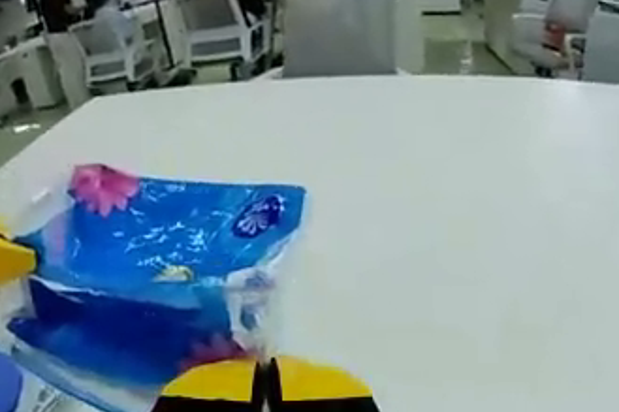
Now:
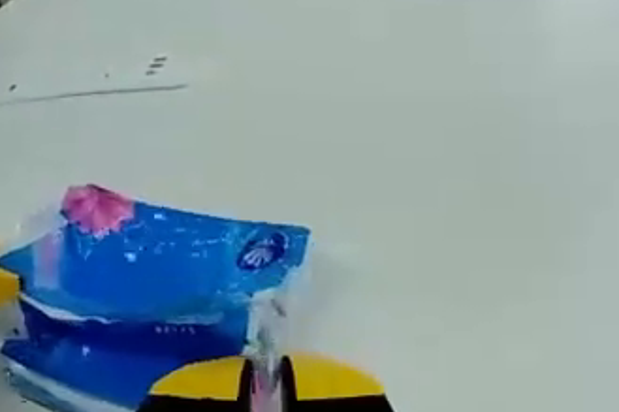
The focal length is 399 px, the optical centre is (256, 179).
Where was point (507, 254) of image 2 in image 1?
[466, 371]
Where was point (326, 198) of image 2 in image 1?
[370, 343]
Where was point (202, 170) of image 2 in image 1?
[295, 324]
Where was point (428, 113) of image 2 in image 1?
[428, 289]
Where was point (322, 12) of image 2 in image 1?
[360, 202]
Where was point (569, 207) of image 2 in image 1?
[506, 343]
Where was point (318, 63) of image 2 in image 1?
[361, 250]
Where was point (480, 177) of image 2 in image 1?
[455, 329]
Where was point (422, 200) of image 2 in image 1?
[421, 344]
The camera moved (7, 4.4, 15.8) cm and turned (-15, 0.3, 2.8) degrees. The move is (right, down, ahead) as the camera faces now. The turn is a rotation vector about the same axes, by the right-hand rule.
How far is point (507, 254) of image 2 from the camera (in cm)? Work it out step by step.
Same point in image 1: (466, 371)
Lens distortion: too large to triangulate
Depth by eye ≈ 15.0 cm
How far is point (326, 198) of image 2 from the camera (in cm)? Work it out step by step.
Same point in image 1: (370, 343)
Lens distortion: too large to triangulate
Depth by eye ≈ 19.4 cm
